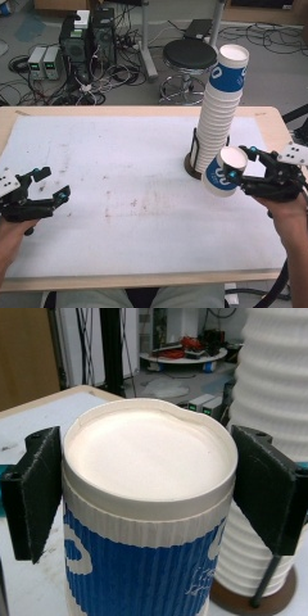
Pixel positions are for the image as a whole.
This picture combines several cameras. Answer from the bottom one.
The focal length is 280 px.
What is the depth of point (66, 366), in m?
2.13
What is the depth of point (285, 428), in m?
0.17
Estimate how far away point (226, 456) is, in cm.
9.1
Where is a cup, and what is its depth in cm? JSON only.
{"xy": [149, 520], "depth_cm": 7.6}
